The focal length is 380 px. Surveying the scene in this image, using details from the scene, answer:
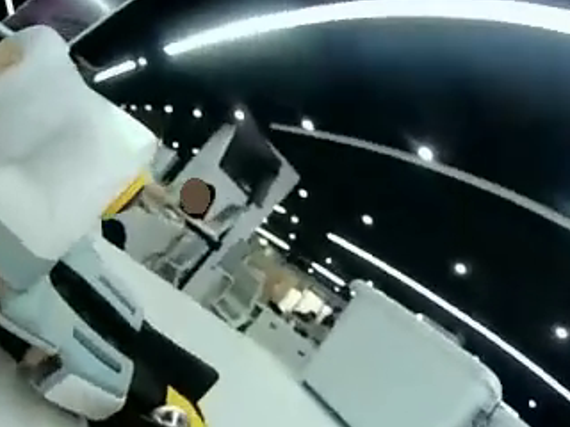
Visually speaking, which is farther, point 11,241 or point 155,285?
point 155,285

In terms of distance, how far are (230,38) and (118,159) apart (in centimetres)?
365.4

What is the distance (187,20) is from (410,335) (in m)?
3.923

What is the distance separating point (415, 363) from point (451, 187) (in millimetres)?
3416

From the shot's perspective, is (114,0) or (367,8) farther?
(367,8)

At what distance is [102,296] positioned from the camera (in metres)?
0.153

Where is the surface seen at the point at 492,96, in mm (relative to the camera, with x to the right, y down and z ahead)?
(1554, -933, 2393)

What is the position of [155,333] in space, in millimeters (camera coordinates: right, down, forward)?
(-61, 57, 165)

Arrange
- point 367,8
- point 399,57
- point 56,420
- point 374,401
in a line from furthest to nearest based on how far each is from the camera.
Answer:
1. point 399,57
2. point 367,8
3. point 374,401
4. point 56,420

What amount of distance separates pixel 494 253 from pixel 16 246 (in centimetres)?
442.5

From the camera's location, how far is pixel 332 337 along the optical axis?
848mm

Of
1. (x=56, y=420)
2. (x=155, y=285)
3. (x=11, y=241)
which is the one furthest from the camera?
(x=155, y=285)

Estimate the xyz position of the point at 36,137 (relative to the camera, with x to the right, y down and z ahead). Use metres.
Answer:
(-0.069, -0.026, 0.091)

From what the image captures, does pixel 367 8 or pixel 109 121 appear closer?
pixel 109 121

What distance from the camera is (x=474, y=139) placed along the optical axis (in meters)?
2.854

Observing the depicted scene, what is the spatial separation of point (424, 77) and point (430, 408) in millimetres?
2707

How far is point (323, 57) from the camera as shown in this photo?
329.7cm

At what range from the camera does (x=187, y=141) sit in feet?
17.556

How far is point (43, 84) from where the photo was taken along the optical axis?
8.8 centimetres

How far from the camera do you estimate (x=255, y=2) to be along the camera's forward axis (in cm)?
294.2

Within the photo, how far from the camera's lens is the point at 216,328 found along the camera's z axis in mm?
616

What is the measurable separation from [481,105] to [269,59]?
7.077 feet

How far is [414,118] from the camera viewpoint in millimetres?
3211
